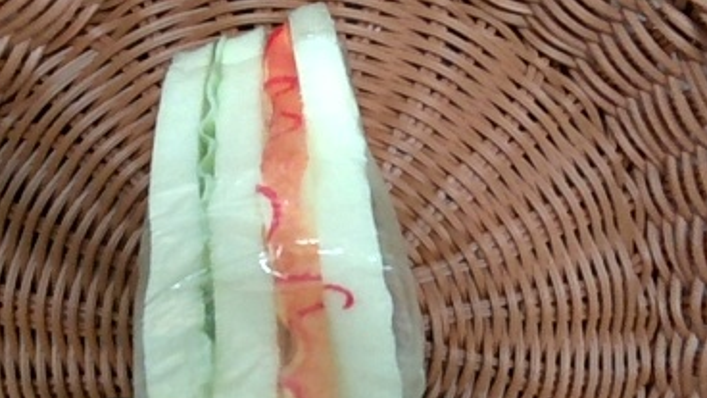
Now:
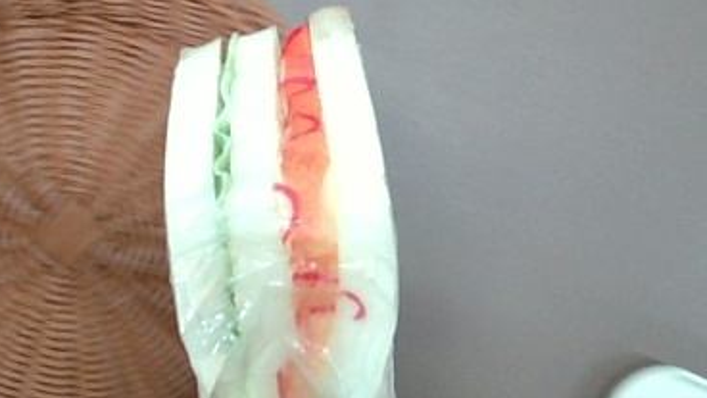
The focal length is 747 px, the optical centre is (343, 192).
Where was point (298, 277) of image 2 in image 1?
moved
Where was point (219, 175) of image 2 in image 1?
moved
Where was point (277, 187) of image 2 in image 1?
moved
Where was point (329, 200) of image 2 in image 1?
moved
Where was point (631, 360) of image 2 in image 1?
out of view
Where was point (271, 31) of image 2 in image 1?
moved
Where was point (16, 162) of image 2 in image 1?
hidden
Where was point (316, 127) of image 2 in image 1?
moved
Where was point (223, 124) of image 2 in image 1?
moved
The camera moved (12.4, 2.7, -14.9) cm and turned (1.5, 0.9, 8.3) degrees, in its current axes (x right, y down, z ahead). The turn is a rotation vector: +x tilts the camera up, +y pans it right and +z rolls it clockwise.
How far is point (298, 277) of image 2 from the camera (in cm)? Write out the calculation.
Match in image 1: it moved, so can't triangulate
Depth by eye ≈ 14.9 cm
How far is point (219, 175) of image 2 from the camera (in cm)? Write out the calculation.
Match in image 1: it moved, so can't triangulate
Depth by eye ≈ 16.7 cm
